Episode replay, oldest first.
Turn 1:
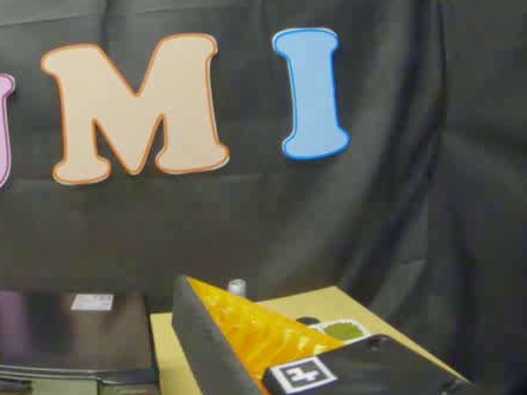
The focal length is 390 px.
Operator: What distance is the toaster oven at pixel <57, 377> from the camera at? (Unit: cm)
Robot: approx. 27.5 centimetres
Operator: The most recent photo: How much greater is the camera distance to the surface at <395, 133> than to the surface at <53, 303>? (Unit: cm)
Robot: approx. 45.1 centimetres
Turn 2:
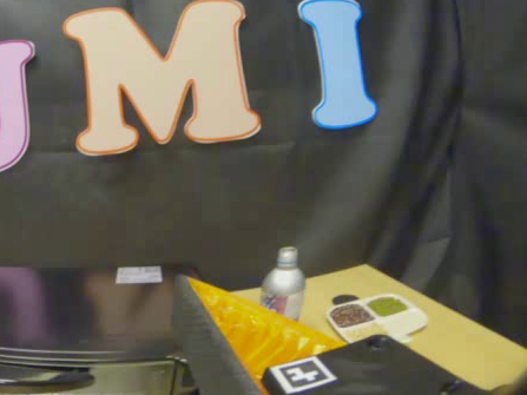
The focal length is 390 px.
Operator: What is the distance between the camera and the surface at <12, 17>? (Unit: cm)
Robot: approx. 54.4 centimetres
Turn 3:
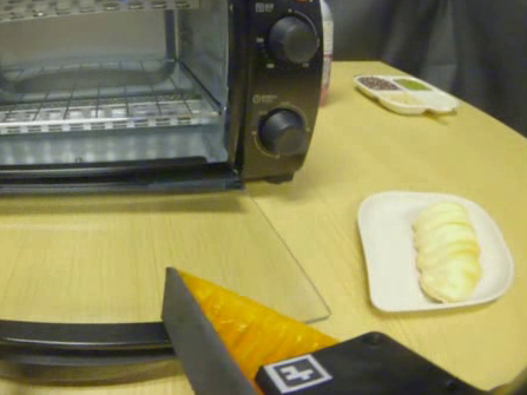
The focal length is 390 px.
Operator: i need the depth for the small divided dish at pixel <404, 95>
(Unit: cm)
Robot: approx. 58.8 centimetres
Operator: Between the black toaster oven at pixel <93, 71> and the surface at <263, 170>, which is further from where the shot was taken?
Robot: the black toaster oven at pixel <93, 71>
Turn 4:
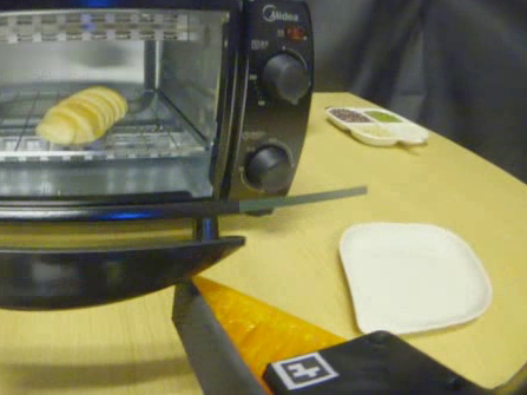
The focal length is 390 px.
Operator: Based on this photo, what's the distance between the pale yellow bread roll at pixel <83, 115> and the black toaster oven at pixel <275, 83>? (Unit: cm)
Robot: approx. 14.4 centimetres
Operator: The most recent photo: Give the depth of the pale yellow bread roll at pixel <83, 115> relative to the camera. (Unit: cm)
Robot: approx. 25.5 centimetres
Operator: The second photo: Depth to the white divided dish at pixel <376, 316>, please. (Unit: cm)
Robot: approx. 62.7 centimetres
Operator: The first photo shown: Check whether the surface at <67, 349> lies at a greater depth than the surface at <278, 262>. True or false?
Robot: false
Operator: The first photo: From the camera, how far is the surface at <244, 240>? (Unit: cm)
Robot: approx. 81.0 centimetres
